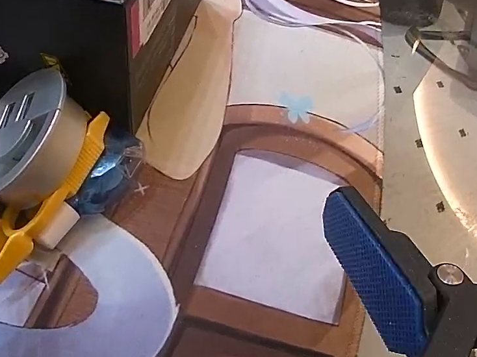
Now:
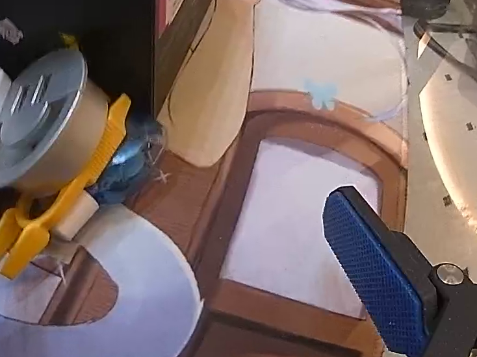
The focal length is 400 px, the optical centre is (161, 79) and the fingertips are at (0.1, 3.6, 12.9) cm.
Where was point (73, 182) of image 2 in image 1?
[55, 193]
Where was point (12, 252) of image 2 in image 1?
out of view
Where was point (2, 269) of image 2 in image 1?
out of view
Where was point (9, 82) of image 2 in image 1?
out of view
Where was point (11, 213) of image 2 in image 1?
out of view
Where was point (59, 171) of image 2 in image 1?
[41, 183]
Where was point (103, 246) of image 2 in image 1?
[84, 254]
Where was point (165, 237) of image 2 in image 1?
[142, 246]
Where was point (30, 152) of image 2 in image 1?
[14, 165]
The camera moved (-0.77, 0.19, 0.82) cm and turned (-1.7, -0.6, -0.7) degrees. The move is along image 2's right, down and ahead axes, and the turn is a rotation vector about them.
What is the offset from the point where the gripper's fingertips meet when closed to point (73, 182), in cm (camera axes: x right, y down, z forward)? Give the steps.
In image 1: (55, 193)
Lens distortion: too large to triangulate
Estimated depth ≈ 12.7 cm
Right of the camera ≈ -2.9 cm
Down from the camera ≈ 3.4 cm
From the fingertips = (right, down, depth) - fingertips = (-2.9, 3.4, 12.7) - (0.1, 3.6, 12.9) = (-3.0, -0.2, -0.2) cm
Would closing now pinch that exact spot? maybe
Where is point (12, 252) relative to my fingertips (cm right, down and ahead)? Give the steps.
In image 1: out of view, so can't triangulate
Estimated depth ≈ 11.5 cm
Right of the camera ≈ -4.9 cm
Down from the camera ≈ 5.6 cm
From the fingertips = (right, down, depth) - fingertips = (-4.9, 5.6, 11.5) - (0.1, 3.6, 12.9) = (-5.0, 2.0, -1.4) cm
Would closing now pinch that exact spot? maybe
